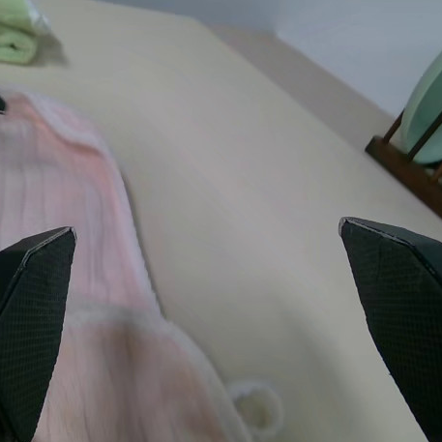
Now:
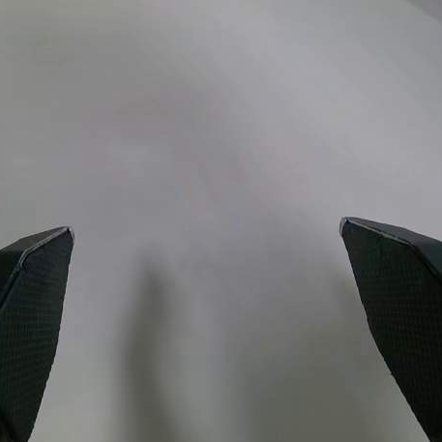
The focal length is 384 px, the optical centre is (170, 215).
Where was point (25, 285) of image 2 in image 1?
on the gripper
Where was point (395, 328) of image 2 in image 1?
on the gripper
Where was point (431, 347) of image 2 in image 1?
on the gripper
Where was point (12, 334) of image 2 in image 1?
on the gripper
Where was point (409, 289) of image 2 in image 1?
on the gripper
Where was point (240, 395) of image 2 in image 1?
out of view
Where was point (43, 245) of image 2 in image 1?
on the gripper
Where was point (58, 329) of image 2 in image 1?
on the gripper
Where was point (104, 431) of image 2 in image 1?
out of view
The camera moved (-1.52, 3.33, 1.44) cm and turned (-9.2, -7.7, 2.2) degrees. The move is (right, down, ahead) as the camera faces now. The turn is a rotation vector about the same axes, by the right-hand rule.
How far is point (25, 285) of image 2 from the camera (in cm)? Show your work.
In image 1: it moves with the camera, so can't triangulate
Estimated depth ≈ 7.0 cm
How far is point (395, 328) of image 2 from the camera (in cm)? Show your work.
In image 1: it moves with the camera, so can't triangulate
Estimated depth ≈ 7.6 cm
